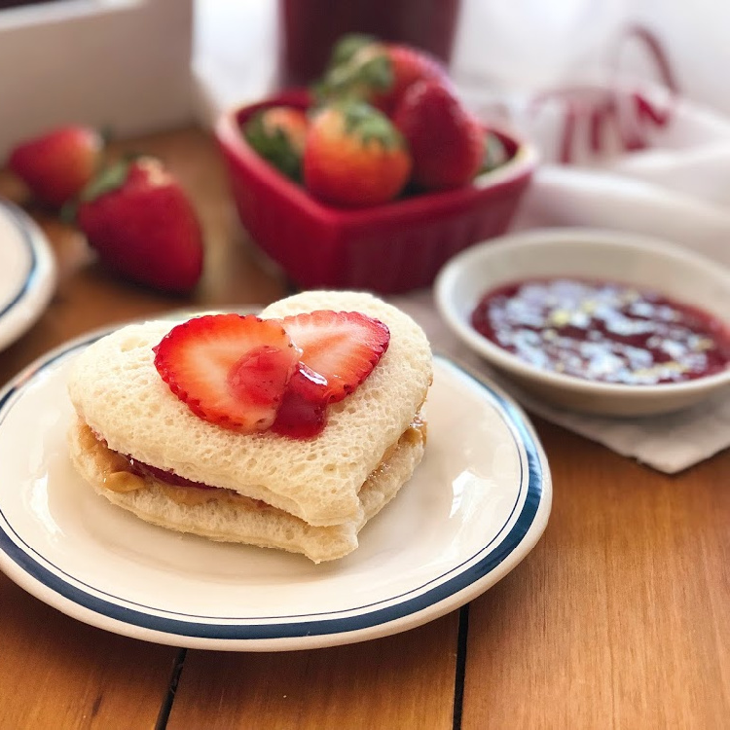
Find the depth of the white plate with blue rim seen at (241, 580).
About 0.418 m
What would the heart-shaped sandwich seen at (258, 419) measure tip to tip?
About 0.094 m
What is the real-world size of the top bread slice seen at (267, 456) at its longest?
About 0.089 m
Does the red ceramic bowl seen at (365, 232) measure less than 0.05 m from side to side? Answer yes or no.
No
Between the heart-shaped sandwich seen at (258, 419) and the red ceramic bowl seen at (365, 232), which is further from where the shot was taken?
The red ceramic bowl
The red strawberry seen at (228, 369) less wide than 0.06 m? Answer yes or no.
Yes
